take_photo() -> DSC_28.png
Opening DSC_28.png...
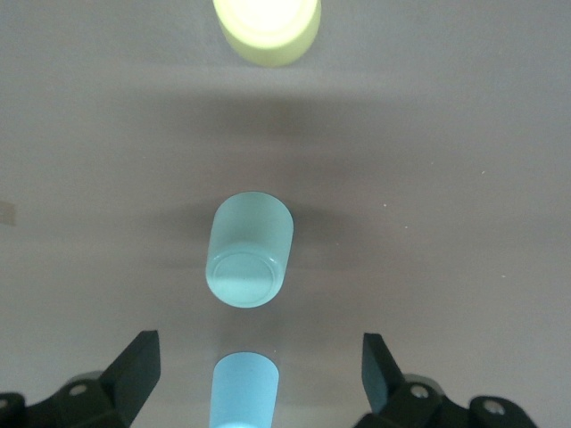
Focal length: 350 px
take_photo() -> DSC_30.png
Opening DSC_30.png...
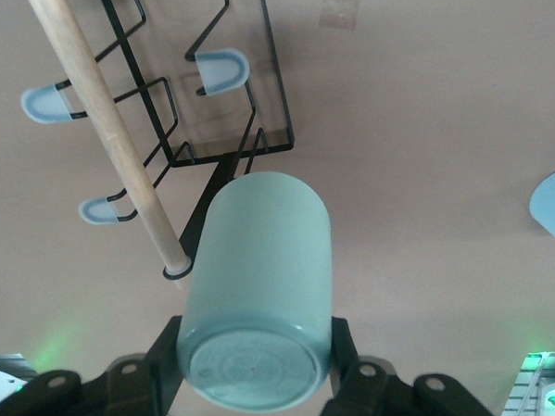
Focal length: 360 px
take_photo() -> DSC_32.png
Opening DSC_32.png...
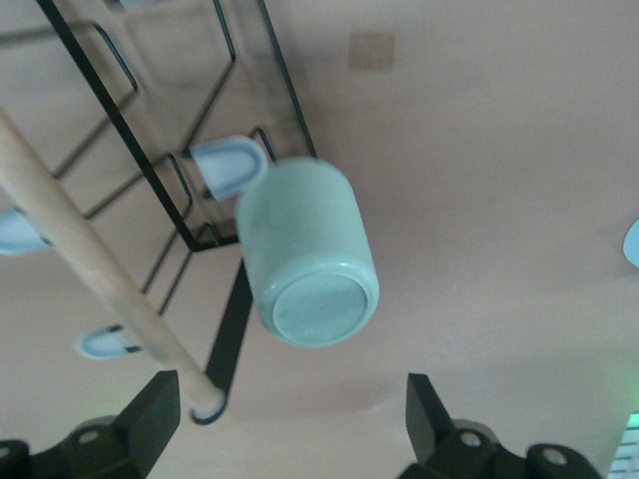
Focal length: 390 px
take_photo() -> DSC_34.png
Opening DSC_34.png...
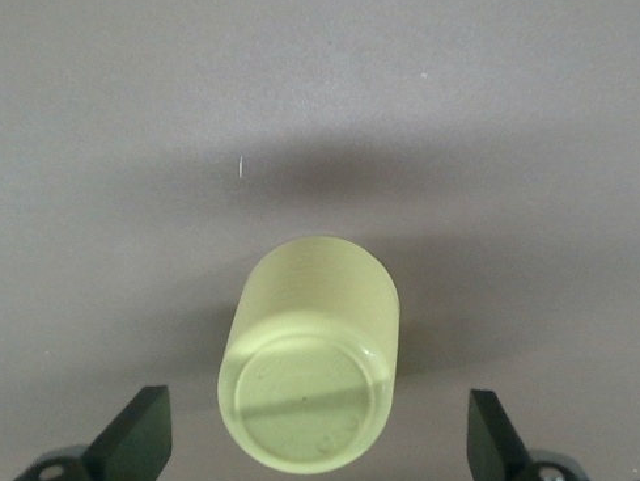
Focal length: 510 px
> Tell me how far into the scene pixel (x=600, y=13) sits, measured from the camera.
21.2 centimeters
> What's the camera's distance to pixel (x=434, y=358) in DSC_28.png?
39.4 centimeters
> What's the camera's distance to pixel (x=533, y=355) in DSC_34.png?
24.3 centimeters
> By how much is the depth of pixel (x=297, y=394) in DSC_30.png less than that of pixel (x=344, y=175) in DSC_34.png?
9.9 centimeters
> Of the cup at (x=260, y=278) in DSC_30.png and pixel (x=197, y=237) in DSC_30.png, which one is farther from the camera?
pixel (x=197, y=237) in DSC_30.png
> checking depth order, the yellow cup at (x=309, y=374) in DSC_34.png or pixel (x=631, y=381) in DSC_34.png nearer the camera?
the yellow cup at (x=309, y=374) in DSC_34.png
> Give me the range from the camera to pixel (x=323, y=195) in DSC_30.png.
39.1 centimeters
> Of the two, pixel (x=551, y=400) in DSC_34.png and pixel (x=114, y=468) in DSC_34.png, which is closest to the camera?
pixel (x=114, y=468) in DSC_34.png
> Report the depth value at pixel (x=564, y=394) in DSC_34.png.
24.6 centimeters
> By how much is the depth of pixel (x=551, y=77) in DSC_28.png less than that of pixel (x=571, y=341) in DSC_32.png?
13.5 centimeters
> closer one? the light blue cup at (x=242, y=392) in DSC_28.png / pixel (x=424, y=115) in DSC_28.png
pixel (x=424, y=115) in DSC_28.png
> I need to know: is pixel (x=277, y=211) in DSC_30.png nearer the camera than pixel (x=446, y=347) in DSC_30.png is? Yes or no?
yes
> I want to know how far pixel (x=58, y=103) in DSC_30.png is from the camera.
19.2 centimeters
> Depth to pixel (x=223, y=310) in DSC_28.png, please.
36.1 centimeters
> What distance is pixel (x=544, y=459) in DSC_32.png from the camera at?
9.5 centimeters
